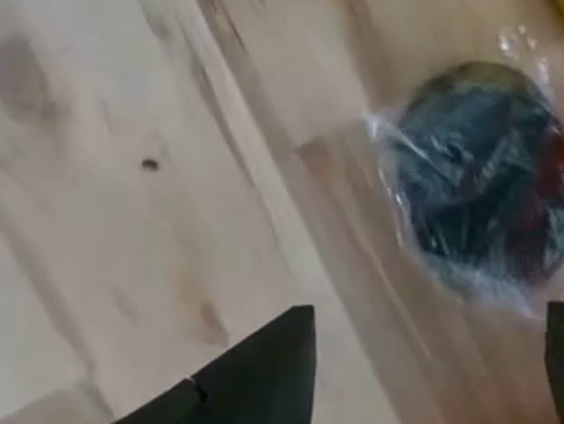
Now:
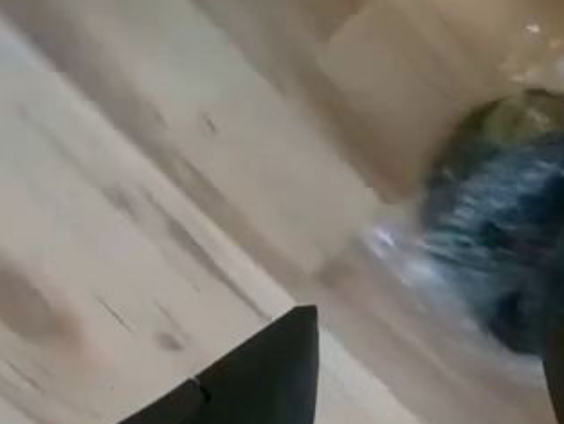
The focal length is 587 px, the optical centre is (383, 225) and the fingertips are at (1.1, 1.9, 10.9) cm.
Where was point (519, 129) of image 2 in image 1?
[492, 82]
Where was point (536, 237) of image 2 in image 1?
[482, 169]
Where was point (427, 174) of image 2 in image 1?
[411, 100]
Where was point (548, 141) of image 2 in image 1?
[510, 98]
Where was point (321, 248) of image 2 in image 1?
[311, 128]
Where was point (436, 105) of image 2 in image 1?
[434, 51]
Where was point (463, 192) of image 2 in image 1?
[435, 122]
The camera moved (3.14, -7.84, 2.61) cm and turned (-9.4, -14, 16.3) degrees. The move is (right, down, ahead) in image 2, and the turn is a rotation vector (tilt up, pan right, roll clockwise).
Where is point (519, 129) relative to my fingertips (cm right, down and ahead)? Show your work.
Match in image 1: (492, 82)
Lens distortion: small
Without the rotation = (492, 82) rotated by (9.4, 14, -16.3) degrees = (594, -91)
Disparity in y = -91 - 129 = -220 px
Pixels from centre = -91 - 225 = -316 px
Depth = (focal length * move down - pixels from centre * move ahead) / disparity = (587 * (-7.84) - (-316) * 2.61) / (-220) = (-4602.08 - (-824.76)) / (-220) = -3777.32 / (-220) = 17.2 cm
Right of the camera = (x - centre x) * depth / focal length = (519 - 383) * 17.2 / 587 = 4.0 cm
Down from the camera = (y - centre y) * depth / focal length = (129 - 225) * 17.2 / 587 = -2.8 cm
Offset = (right, down, depth) - fingertips = (4.0, -2.8, 17.2) - (1.1, 1.9, 10.9) = (2.9, -4.7, 6.3) cm
Between the fingers? no
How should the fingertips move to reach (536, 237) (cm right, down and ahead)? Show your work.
Match in image 1: (482, 169)
Lens distortion: small
Without the rotation = (482, 169) rotated by (9.4, 14, -16.3) degrees = (607, 12)
Disparity in y = 12 - 237 = -225 px
Pixels from centre = 12 - 225 = -213 px
Depth = (focal length * move down - pixels from centre * move ahead) / disparity = (587 * (-7.84) - (-213) * 2.61) / (-225) = (-4602.08 - (-555.93)) / (-225) = -4046.15 / (-225) = 18.0 cm
Right of the camera = (x - centre x) * depth / focal length = (536 - 383) * 18.0 / 587 = 4.7 cm
Down from the camera = (y - centre y) * depth / focal length = (237 - 225) * 18.0 / 587 = 0.4 cm
Offset = (right, down, depth) - fingertips = (4.7, 0.4, 18.0) - (1.1, 1.9, 10.9) = (3.6, -1.5, 7.1) cm
Between the fingers? no
